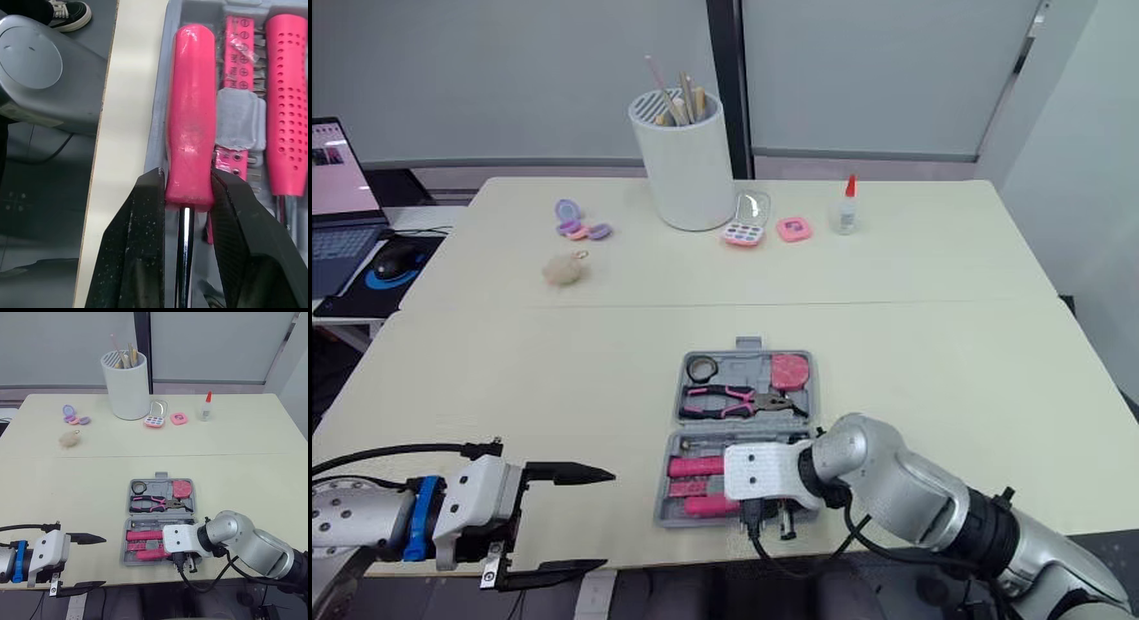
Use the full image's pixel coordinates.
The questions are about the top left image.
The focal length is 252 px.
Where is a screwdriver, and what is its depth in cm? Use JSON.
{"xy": [190, 115], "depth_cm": 9.7}
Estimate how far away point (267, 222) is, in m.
0.07
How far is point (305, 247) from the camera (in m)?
0.12
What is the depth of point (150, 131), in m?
0.13
